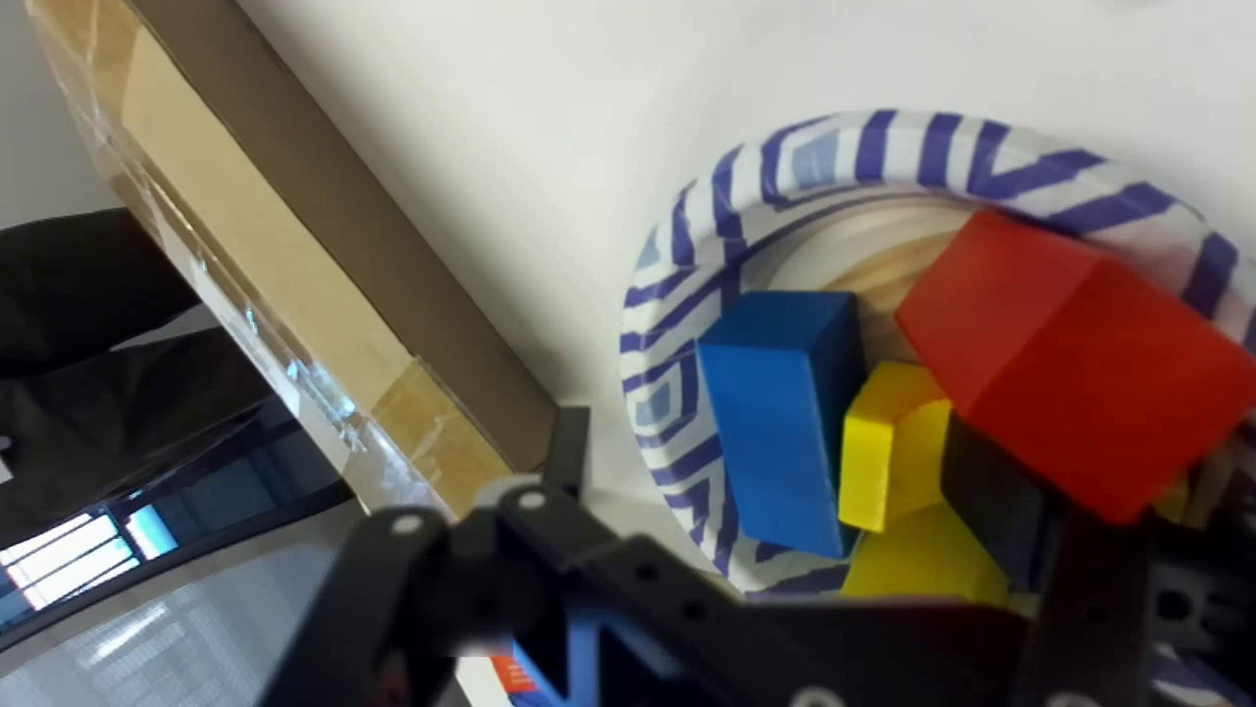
> Panning which way, right or left, would be a mistake if you want the blue-and-white striped bowl at (848, 160) centred in the shot?
left
> Suppose someone pokes the yellow block at (900, 408) so it slides left in the picture; does it go away from the centre or toward the centre of the frame?
toward the centre
> Name the side of the red block at (1087, 371) where the blue block at (782, 345) isn't, left or right.
right
